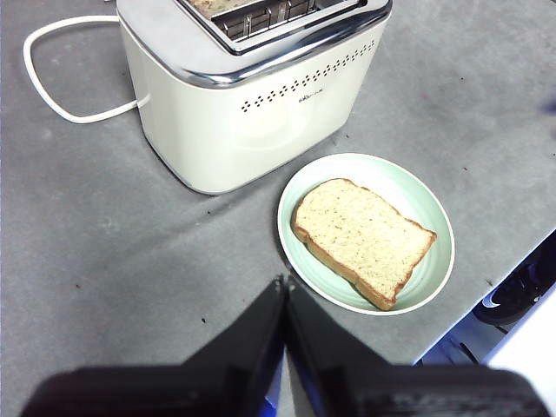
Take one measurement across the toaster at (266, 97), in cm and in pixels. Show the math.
True size ≈ 24.0 cm
Opposite edges: (136, 97), (355, 97)
Apparent size = 355 − 136 = 219 px
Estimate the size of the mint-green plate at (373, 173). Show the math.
True size ≈ 19.8 cm
Opposite edges: (283, 193), (448, 275)
Apparent size = √((448 − 283)² + (275 − 193)²) = 184 px
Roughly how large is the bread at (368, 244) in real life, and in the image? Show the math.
True size ≈ 14.1 cm
Opposite edges: (301, 201), (411, 273)
Apparent size = √((411 − 301)² + (273 − 201)²) = 131 px
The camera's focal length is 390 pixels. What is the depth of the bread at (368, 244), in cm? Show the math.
Distance from the camera = focal length × true size ÷ apparent size = 390 × 14.1 ÷ 131 = 42.0 cm
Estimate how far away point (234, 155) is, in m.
0.386
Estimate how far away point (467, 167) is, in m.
0.536
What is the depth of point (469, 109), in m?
0.594
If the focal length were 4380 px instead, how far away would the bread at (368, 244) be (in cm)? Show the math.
Distance from the camera = focal length × true size ÷ apparent size = 4380 × 14.1 ÷ 131 = 471.4 cm
